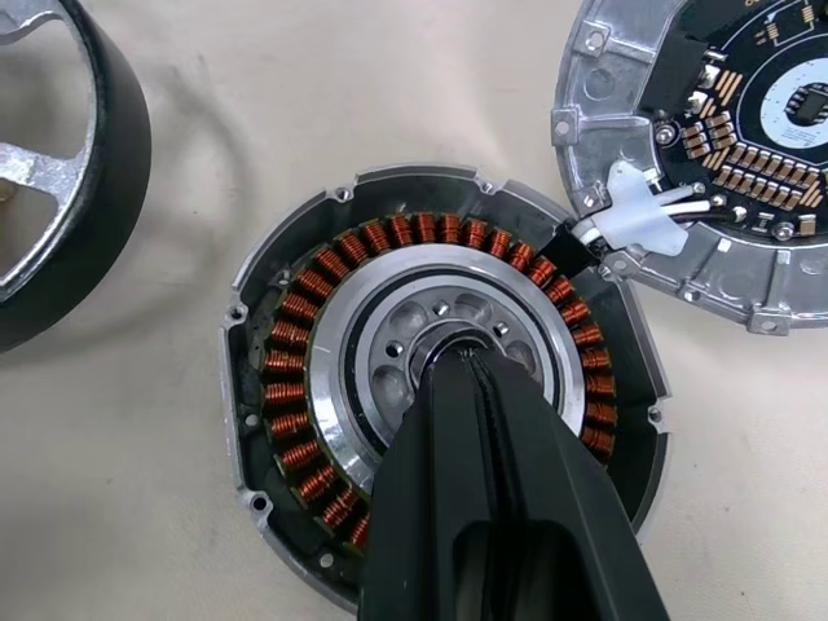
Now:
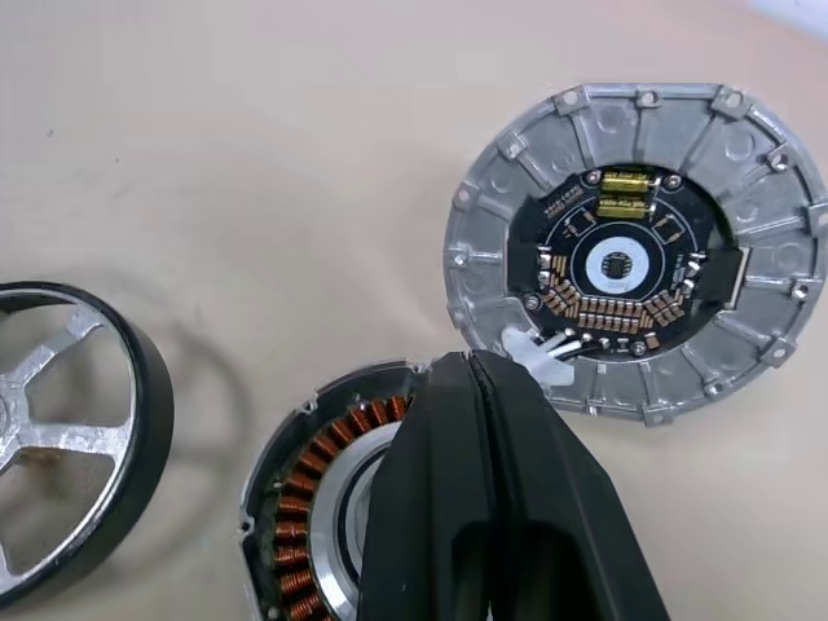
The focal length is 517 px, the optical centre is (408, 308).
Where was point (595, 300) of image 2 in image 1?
[755, 151]
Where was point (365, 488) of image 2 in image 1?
[391, 310]
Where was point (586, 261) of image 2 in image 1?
[769, 89]
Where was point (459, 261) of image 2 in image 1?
[591, 46]
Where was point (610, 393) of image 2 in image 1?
[718, 280]
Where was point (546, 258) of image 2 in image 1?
[712, 72]
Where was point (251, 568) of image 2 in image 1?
[234, 364]
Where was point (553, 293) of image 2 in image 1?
[699, 127]
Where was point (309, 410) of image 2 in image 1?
[342, 199]
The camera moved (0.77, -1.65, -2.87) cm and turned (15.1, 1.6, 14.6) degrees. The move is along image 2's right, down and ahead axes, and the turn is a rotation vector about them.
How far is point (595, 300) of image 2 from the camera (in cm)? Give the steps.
In image 1: (755, 151)
Lens distortion: small
Without the rotation = (755, 151) rotated by (-15.1, -1.6, -14.6) degrees = (684, 219)
Shift in x = 684 - 595 = 89 px
Pixels from centre = 684 - 408 = 276 px
Depth = (focal length * move right - pixels from centre * move ahead) / shift = (517 * 0.77 - 276 * (-2.87)) / 89 = (398.09 - (-792.12)) / 89 = 1190.21 / 89 = 13.4 cm
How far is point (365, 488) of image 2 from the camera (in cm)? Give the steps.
In image 1: (391, 310)
Lens distortion: small
Without the rotation = (391, 310) rotated by (-15.1, -1.6, -14.6) degrees = (395, 455)
Shift in y = 455 - 488 = -33 px
Pixels from centre = 455 - 308 = 147 px
Depth = (focal length * move down - pixels from centre * move ahead) / shift = (517 * (-1.65) - 147 * (-2.87)) / (-33) = (-853.05 - (-421.89)) / (-33) = -431.16 / (-33) = 13.1 cm
